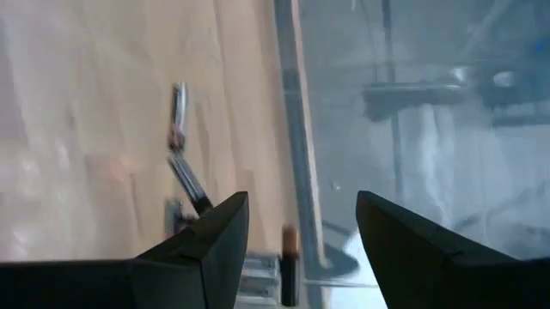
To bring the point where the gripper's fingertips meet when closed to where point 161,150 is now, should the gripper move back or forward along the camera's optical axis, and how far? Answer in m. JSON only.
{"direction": "forward", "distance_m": 0.248}

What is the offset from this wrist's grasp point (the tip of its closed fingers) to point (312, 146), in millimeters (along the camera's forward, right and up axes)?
(351, 43, 33)

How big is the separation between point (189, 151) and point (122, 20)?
0.579ft

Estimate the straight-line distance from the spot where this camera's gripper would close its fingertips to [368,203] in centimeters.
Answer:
2.4

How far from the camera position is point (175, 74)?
36.4cm

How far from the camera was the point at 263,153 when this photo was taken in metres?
0.43

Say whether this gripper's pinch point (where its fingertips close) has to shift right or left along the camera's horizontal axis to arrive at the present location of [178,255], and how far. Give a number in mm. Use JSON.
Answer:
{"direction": "left", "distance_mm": 32}

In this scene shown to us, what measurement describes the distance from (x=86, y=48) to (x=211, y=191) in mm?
226

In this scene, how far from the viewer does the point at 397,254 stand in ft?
0.25

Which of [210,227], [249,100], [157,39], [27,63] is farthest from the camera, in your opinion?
[249,100]

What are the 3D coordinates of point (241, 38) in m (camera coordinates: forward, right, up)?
(0.407, -0.056, 0.171)

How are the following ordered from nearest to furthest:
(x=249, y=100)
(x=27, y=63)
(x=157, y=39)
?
(x=27, y=63) < (x=157, y=39) < (x=249, y=100)

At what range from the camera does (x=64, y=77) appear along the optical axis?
0.31m

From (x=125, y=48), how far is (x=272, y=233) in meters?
0.32

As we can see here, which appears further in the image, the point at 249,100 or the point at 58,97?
the point at 249,100

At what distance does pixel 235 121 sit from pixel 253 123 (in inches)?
1.12

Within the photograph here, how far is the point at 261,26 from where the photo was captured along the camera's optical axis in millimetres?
422

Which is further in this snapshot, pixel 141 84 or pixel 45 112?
pixel 141 84

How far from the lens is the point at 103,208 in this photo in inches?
12.87

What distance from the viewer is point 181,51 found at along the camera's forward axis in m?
0.37

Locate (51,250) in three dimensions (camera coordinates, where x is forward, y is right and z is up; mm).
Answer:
(304, -250, -104)

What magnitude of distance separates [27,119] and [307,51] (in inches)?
15.15

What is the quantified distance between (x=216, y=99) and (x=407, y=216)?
348 millimetres

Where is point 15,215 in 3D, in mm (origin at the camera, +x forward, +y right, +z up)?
(289, -275, -62)

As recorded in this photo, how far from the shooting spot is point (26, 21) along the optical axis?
0.29 m

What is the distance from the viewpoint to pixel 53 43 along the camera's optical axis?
302 millimetres

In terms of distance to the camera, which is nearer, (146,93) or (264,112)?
(146,93)
